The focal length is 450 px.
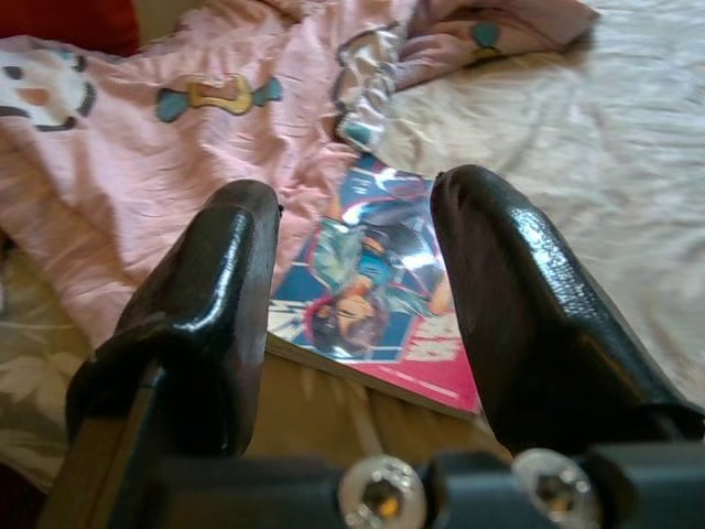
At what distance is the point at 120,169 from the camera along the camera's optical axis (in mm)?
381

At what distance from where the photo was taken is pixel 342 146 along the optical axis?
0.437 metres

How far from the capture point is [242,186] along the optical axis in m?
0.089

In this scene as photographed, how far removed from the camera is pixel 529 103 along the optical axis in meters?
0.527

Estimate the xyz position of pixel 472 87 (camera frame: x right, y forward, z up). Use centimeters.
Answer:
(15.9, 55.9, 22.0)

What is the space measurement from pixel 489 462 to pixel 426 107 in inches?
20.42

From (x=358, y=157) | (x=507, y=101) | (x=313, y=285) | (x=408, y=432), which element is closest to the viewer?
(x=408, y=432)

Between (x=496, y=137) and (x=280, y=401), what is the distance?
361 millimetres

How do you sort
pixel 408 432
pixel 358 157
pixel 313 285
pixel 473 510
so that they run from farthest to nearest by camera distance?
pixel 358 157
pixel 313 285
pixel 408 432
pixel 473 510

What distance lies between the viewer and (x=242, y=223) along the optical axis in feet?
0.240

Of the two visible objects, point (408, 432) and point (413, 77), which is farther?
point (413, 77)

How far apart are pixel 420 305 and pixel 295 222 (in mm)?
125

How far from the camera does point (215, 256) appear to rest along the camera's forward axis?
6.6 centimetres

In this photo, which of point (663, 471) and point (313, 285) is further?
point (313, 285)

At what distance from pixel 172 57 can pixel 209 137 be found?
0.596 feet

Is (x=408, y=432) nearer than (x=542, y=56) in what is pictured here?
Yes

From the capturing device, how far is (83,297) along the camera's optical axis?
0.318 meters

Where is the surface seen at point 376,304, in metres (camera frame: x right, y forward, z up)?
(0.019, 0.304, -0.031)

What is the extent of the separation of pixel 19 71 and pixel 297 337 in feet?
1.239

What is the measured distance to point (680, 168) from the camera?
422 millimetres

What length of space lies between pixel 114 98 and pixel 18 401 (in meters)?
0.301

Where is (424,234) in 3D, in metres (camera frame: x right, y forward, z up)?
(0.062, 0.354, 0.021)

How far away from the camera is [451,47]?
1.893 feet
